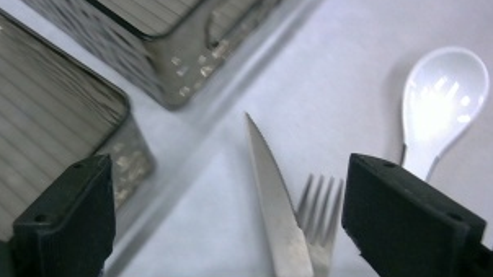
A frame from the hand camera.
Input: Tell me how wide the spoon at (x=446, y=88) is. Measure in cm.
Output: 4.1
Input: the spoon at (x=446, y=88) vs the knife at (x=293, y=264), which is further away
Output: spoon
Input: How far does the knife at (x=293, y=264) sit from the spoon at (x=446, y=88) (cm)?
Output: 14.6
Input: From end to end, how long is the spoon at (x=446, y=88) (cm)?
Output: 6.8
